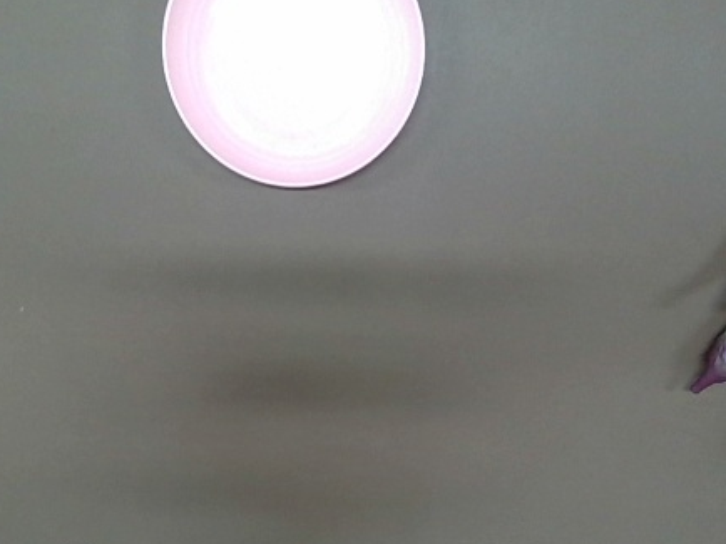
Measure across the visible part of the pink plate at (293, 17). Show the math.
Physical size ≈ 19.6 cm
Edge pixels: (164, 48), (424, 48)
Size in pixels = 424 − 164 = 260 px
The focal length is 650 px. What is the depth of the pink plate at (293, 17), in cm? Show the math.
Distance from the camera = focal length × physical size / size in pixels = 650 × 19.6 / 260 = 49.0 cm
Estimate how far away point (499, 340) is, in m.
0.565
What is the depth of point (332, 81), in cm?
50.1
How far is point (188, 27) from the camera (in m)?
0.488
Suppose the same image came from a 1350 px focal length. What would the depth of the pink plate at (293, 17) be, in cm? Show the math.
Distance from the camera = focal length × physical size / size in pixels = 1350 × 19.6 / 260 = 101.8 cm
